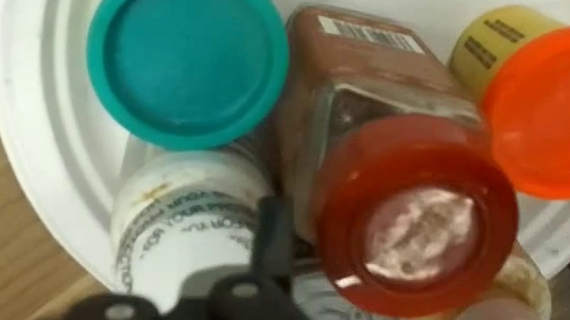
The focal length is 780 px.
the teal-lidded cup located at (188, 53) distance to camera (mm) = 199
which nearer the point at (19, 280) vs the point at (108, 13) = point at (108, 13)
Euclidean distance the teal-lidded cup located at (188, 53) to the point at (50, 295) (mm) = 132
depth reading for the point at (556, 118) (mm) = 214
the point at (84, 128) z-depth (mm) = 248
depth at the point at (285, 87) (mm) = 217
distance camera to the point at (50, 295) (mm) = 288
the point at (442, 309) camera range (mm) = 180
